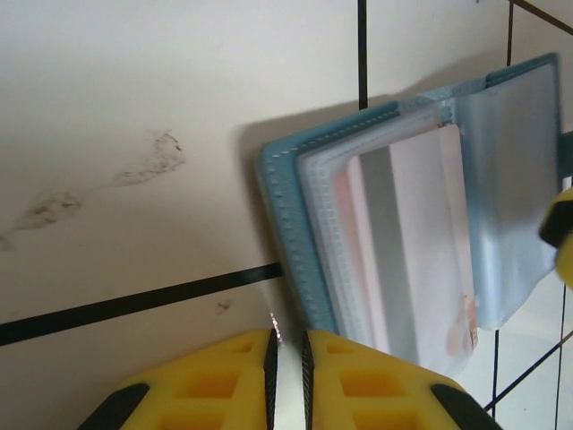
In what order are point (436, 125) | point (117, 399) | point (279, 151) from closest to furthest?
1. point (117, 399)
2. point (279, 151)
3. point (436, 125)

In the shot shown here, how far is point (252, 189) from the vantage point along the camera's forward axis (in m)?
0.089

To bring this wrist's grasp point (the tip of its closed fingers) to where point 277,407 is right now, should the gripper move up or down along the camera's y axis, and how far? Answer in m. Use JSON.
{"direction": "down", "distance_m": 0.020}

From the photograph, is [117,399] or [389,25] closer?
[117,399]

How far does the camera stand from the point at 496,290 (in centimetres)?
13.6

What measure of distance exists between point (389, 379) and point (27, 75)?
87 mm

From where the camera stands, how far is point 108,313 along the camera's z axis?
7.2 cm

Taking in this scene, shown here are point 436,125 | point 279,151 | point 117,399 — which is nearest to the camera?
point 117,399

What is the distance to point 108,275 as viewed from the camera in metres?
0.071

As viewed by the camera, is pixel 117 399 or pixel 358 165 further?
pixel 358 165

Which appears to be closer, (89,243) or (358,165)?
(89,243)

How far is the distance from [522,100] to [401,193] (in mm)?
79

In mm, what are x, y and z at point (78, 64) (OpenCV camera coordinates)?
(-38, -28, 65)

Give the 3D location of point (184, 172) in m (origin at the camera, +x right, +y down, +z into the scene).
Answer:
(-0.022, -0.010, 0.079)

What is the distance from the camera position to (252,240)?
9.1 centimetres

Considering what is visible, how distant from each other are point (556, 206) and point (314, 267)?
0.084m

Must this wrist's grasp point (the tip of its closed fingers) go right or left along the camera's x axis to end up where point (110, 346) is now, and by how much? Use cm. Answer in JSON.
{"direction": "left", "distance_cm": 3.7}

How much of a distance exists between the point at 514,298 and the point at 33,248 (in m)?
0.165

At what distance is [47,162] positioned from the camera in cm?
6.3

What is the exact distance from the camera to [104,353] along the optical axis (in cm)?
7.2

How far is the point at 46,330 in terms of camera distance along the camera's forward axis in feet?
0.216

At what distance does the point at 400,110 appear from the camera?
113 millimetres

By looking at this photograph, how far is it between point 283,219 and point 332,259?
0.057 ft

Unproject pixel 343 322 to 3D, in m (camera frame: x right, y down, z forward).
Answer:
(0.016, 0.029, 0.096)

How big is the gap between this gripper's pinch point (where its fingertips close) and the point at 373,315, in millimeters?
25

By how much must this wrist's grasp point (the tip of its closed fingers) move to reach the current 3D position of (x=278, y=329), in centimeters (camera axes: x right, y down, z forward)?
(-0.3, -0.3, 0.4)

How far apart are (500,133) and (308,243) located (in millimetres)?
90
